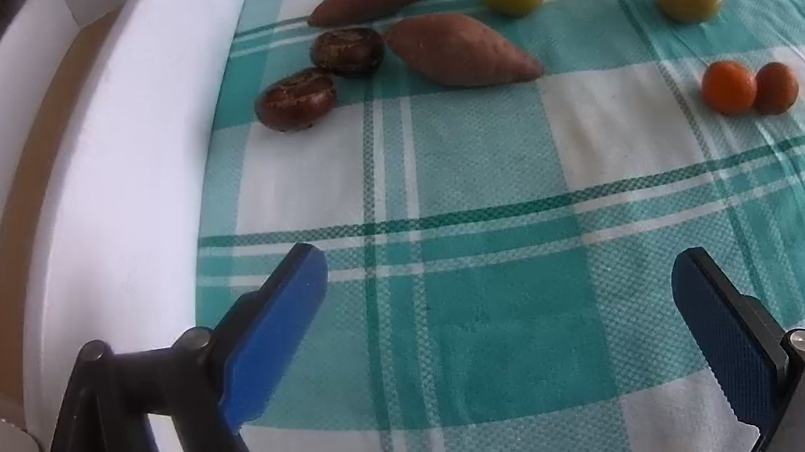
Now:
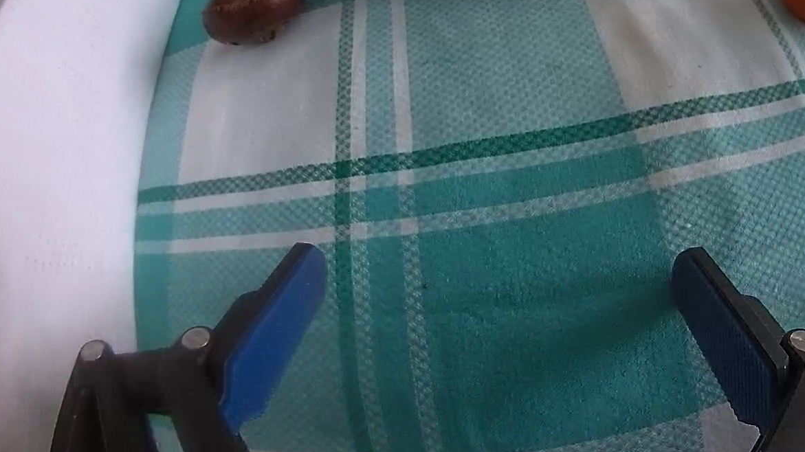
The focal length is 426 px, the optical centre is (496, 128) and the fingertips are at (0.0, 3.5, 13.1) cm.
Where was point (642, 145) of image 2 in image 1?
[578, 215]
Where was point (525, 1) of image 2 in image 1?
[500, 108]
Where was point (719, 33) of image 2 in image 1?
[645, 129]
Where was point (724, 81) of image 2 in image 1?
[644, 166]
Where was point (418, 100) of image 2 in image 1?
[422, 182]
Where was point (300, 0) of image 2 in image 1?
[333, 101]
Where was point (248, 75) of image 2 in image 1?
[292, 155]
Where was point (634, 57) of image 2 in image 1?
[577, 151]
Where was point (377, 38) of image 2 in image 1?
[391, 133]
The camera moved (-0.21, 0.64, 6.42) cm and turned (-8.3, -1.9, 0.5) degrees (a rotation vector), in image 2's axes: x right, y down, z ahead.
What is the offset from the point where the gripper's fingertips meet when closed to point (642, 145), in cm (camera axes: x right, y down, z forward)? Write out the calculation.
Match in image 1: (578, 215)
Lens distortion: small
With the camera's turn undone = (578, 215) rotated by (8.3, 1.9, -0.5) degrees = (592, 152)
Disparity in x = 592 - 642 = -50 px
Pixels from centre = 592 - 496 = 96 px
Depth = (focal length · move right - pixels from centre · move ahead) / disparity = (426 · (-0.21) - 96 · 6.42) / (-50) = (-89.46 - 616.32) / (-50) = -705.78 / (-50) = 14.1 cm
Right of the camera ≈ 5.0 cm
Down from the camera ≈ 0.6 cm
Offset = (right, down, depth) - fingertips = (5.0, 0.6, 14.1) - (0.0, 3.5, 13.1) = (5.0, -2.9, 1.0) cm
Between the fingers? no
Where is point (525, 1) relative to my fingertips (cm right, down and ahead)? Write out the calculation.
Match in image 1: (500, 108)
Lens distortion: too large to triangulate
Estimated depth ≈ 16.5 cm
Right of the camera ≈ 1.2 cm
Down from the camera ≈ -5.1 cm
Offset = (right, down, depth) - fingertips = (1.2, -5.1, 16.5) - (0.0, 3.5, 13.1) = (1.2, -8.6, 3.4) cm
Between the fingers? no
